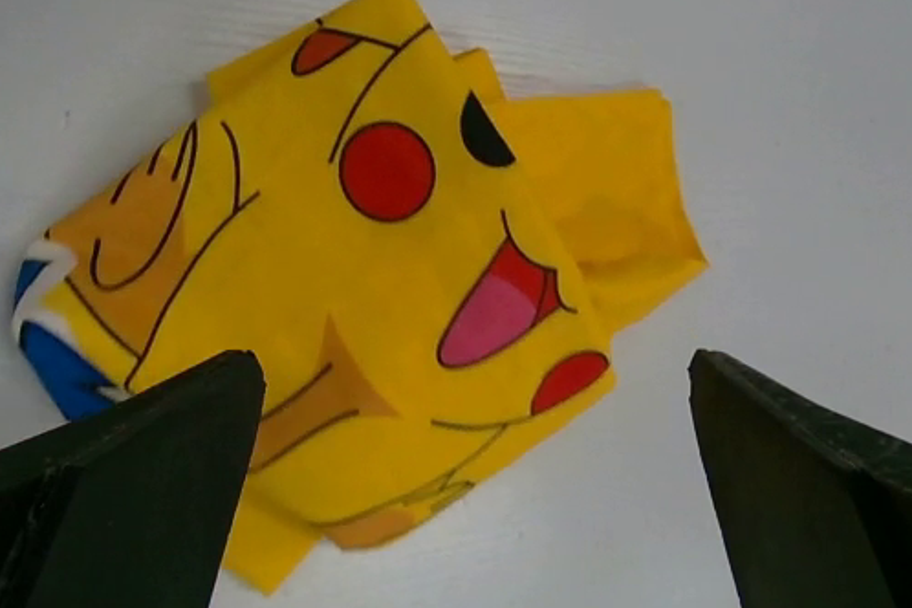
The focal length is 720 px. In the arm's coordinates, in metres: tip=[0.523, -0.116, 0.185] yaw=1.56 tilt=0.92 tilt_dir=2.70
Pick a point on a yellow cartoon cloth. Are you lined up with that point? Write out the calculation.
Yellow cartoon cloth: pixel (369, 268)
Where the gripper would land if it went straight down: (323, 309)
Gap right in the image: about 0.015 m
Gap up in the image: about 0.014 m
Image right, in the arm's axes = (cos(yaw), sin(yaw)) = (cos(1.56), sin(1.56)) = (0.011, 1.000)
Image up, in the arm's axes = (-sin(yaw), cos(yaw)) = (-1.000, 0.011)
Move = gap right * image right + gap up * image up = 0.015 * (0.011, 1.000) + 0.014 * (-1.000, 0.011) = (-0.014, 0.015) m
Target = tip + move = (0.523, -0.116) + (-0.014, 0.015) = (0.509, -0.101) m
Distance to move = sqrt((-0.014)^2 + 0.015^2) = 0.021 m
Lined up (within 0.02 m)? 0.021 >= 0.02, so no
